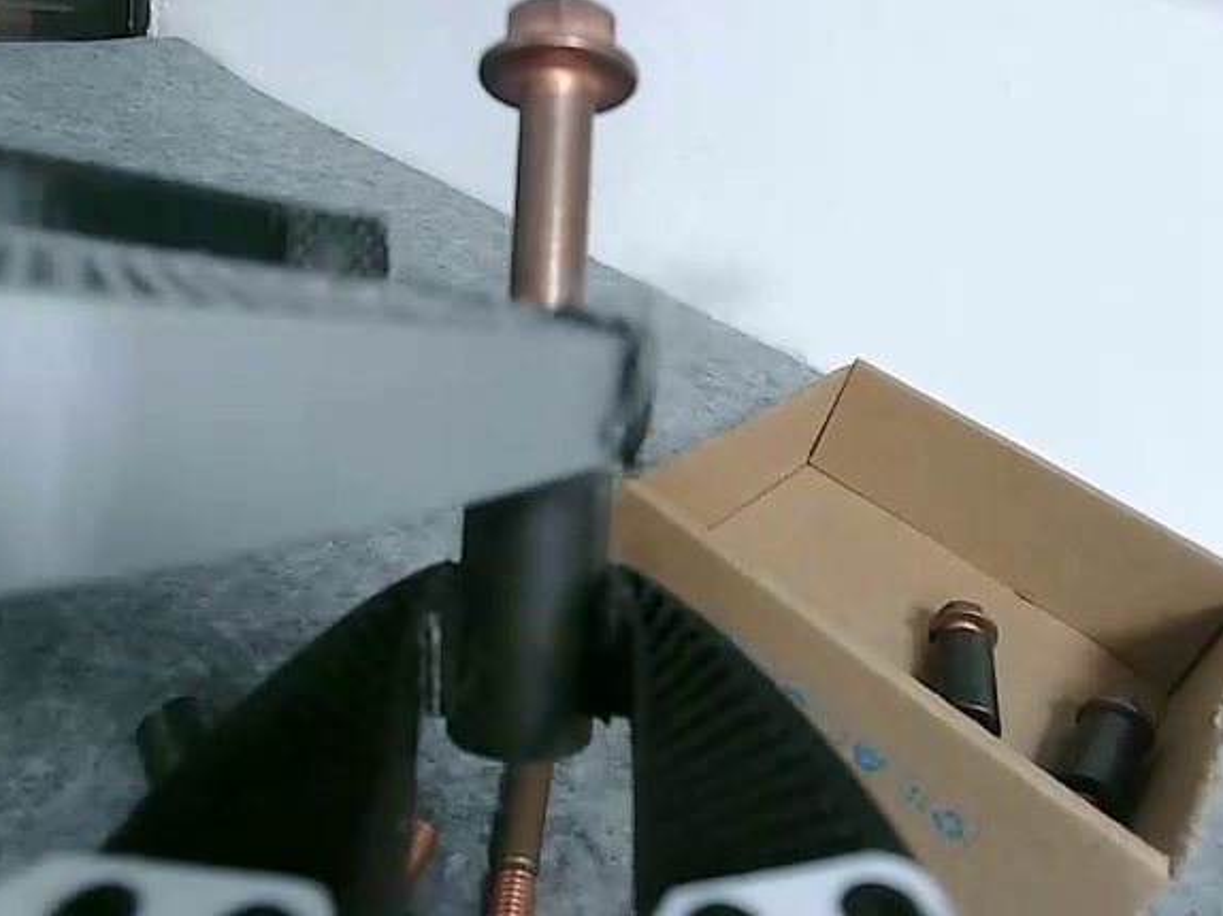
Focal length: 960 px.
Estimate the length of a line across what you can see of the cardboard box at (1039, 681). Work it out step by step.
Physical span ≈ 16.8 cm
Endpoints: (778, 408), (1184, 832)
Span in the image = √((1184 - 778)² + (832 - 408)²) = 587 px
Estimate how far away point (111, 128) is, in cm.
52.6
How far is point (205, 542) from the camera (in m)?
0.064
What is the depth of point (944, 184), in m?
0.421
